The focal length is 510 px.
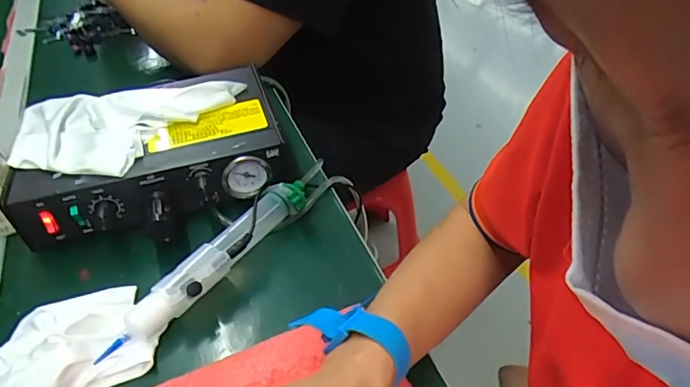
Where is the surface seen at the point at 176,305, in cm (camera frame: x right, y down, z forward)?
(-12.0, 8.0, 36.0)

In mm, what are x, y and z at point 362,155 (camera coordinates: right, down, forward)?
(30, -65, 884)

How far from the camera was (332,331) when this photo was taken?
0.31 meters

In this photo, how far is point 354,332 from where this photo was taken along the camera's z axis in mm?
297

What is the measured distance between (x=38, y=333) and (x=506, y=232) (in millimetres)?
334

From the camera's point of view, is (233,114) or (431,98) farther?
(431,98)

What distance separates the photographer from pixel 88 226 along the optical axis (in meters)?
0.43

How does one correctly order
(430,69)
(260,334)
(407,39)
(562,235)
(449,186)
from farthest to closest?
1. (449,186)
2. (430,69)
3. (407,39)
4. (260,334)
5. (562,235)

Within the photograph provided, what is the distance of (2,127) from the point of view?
60.8 centimetres

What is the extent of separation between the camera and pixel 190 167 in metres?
0.43

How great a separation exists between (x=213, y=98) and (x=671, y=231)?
1.473 feet

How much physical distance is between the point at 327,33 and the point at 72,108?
0.33 meters

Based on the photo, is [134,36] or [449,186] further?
[449,186]

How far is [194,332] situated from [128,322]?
60 mm

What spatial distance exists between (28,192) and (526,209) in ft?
1.25

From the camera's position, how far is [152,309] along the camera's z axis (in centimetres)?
35.9

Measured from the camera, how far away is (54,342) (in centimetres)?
33.1

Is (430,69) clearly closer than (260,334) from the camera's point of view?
No

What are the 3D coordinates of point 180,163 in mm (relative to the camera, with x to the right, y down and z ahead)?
(-139, -25, 428)

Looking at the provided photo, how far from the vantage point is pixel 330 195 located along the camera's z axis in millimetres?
478

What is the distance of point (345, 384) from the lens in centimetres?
25.8

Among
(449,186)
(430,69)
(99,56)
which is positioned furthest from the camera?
(449,186)

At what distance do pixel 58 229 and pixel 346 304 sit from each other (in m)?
0.25
